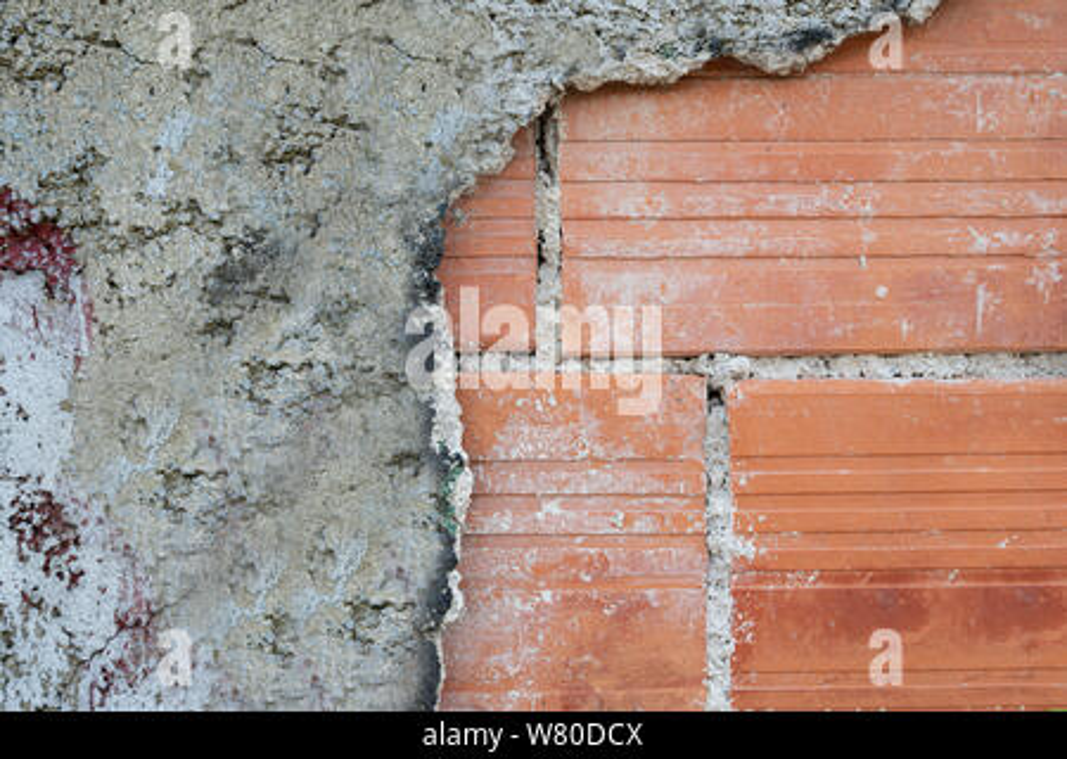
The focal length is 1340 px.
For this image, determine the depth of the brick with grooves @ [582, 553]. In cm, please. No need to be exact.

78 cm

